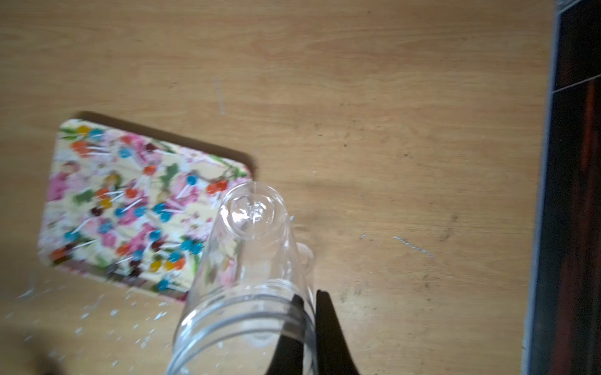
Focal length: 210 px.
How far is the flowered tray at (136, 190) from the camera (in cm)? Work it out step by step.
Real size ≈ 21.6 cm
Edges: (121, 283), (158, 140)
Size in pixels = √((158 - 121)² + (283 - 140)²) = 148 px
Distance from the camera = focal length · real size / size in pixels = 210 · 21.6 / 148 = 30.6 cm
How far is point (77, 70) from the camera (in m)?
0.325
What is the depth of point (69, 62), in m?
0.326
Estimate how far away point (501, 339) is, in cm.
31.3
